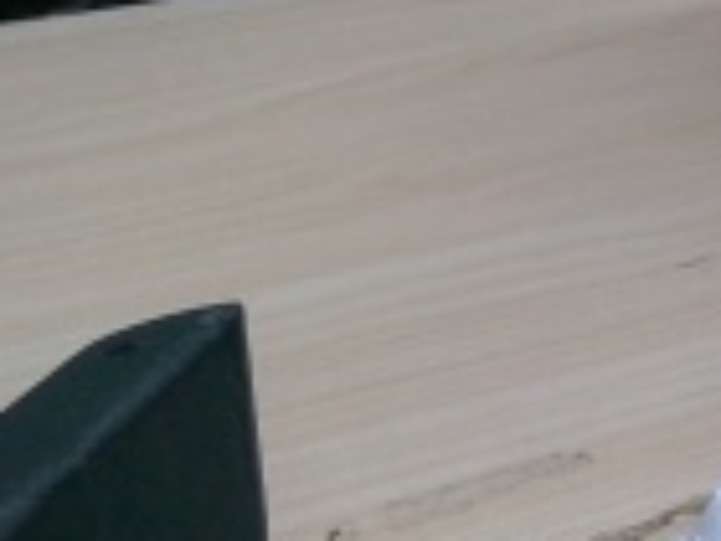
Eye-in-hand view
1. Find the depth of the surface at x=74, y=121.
40.7 cm
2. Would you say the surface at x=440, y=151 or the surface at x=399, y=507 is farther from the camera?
the surface at x=440, y=151
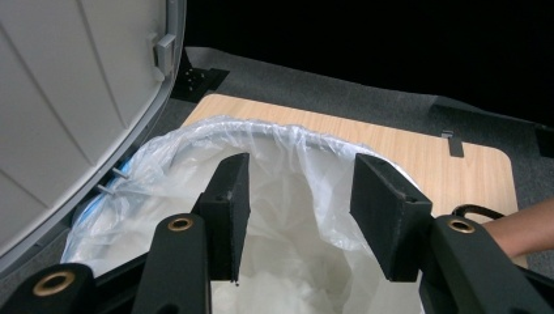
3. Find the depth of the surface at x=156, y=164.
20.7 cm
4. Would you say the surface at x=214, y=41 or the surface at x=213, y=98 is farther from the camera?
the surface at x=214, y=41
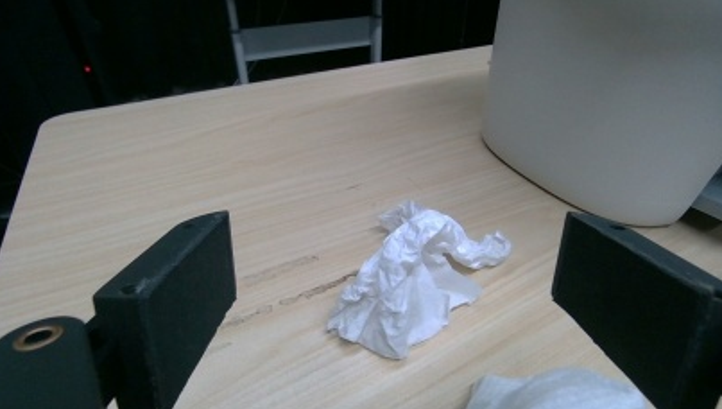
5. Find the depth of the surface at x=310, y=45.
200.4 cm
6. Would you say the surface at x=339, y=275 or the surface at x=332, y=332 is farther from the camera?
the surface at x=339, y=275
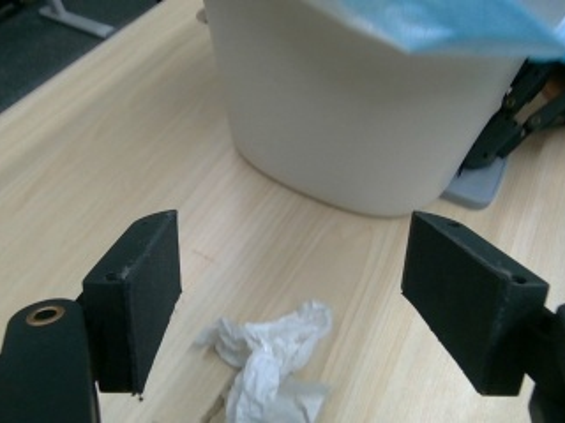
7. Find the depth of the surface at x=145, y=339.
7.4 cm
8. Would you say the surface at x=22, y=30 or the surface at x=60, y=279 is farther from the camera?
the surface at x=22, y=30
